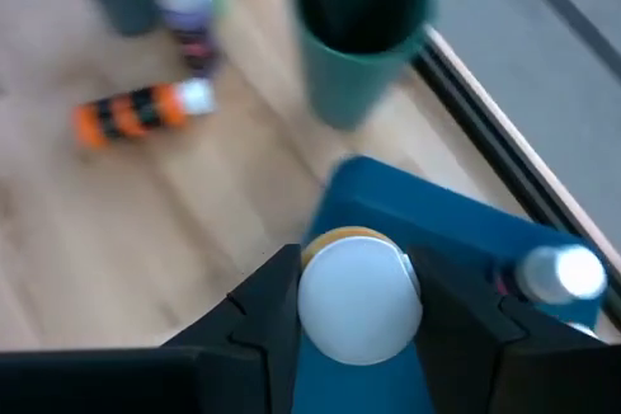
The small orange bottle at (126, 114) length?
10 centimeters.

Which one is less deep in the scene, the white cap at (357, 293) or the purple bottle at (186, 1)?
The white cap.

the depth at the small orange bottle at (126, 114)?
31 centimeters.

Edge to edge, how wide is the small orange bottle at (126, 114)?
3 centimeters.

